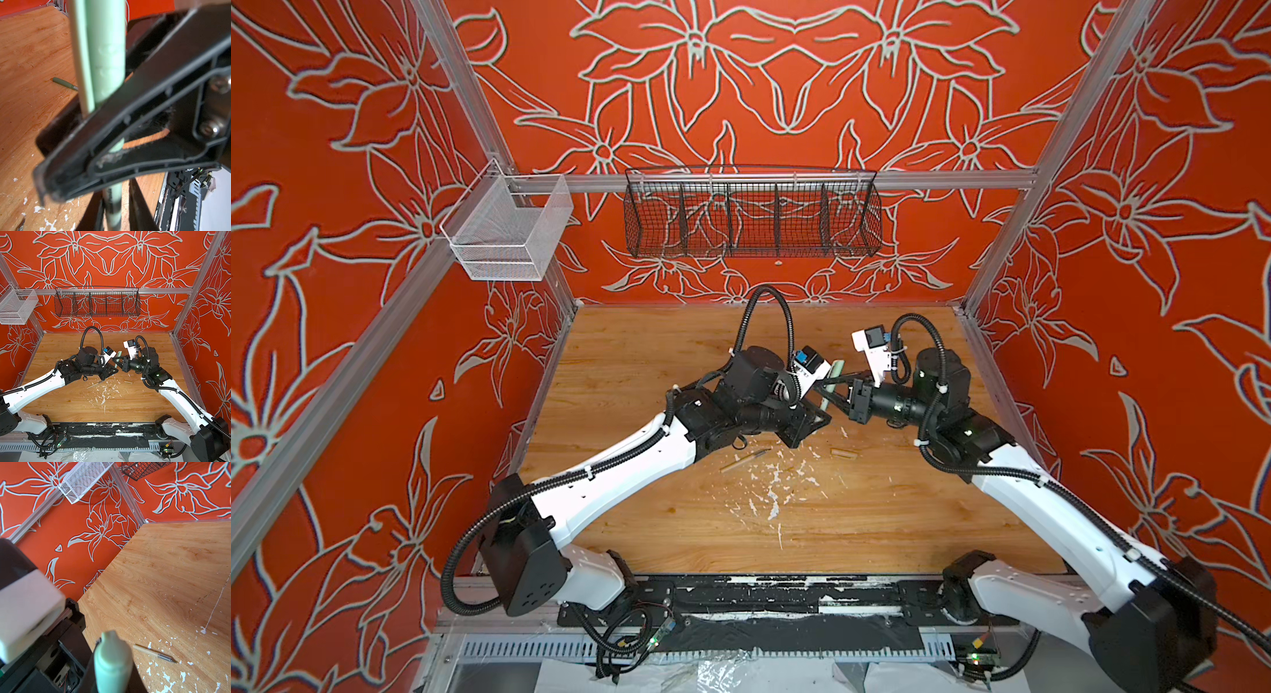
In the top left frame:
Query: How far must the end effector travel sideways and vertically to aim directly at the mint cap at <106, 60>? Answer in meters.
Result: 0.002 m to the left and 0.083 m up
